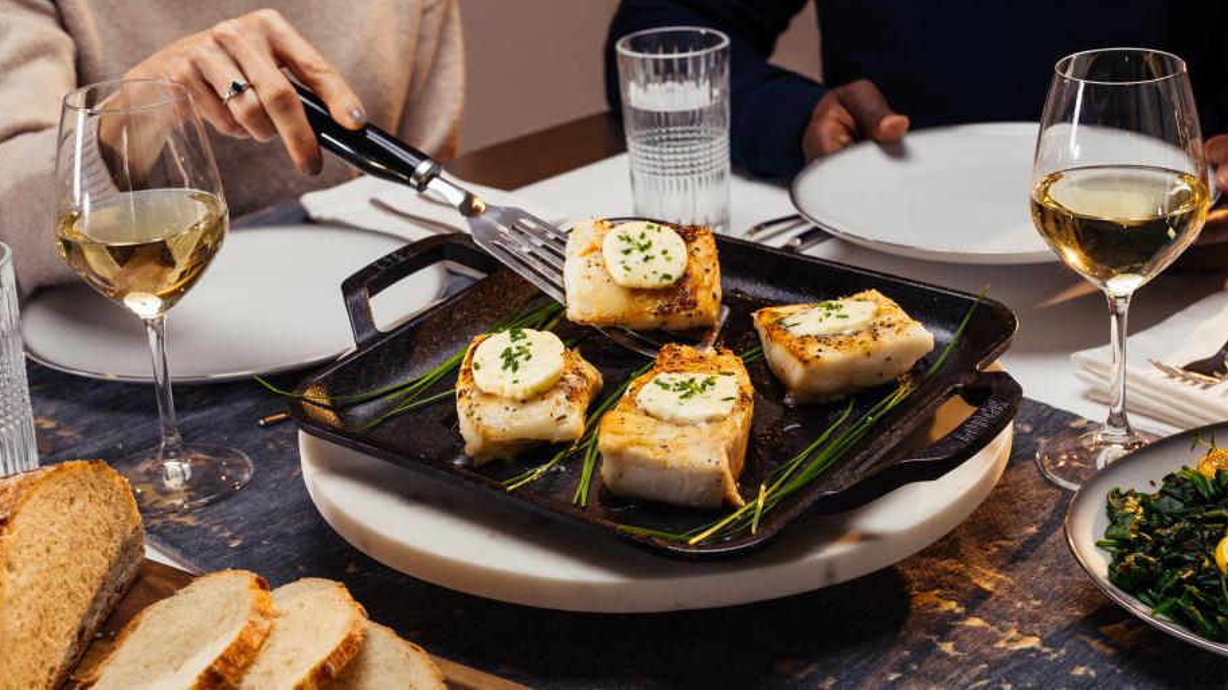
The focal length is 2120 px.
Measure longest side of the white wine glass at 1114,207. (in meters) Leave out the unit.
0.206
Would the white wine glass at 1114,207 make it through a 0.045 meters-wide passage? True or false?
False.
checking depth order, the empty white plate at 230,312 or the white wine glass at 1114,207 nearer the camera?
white wine glass
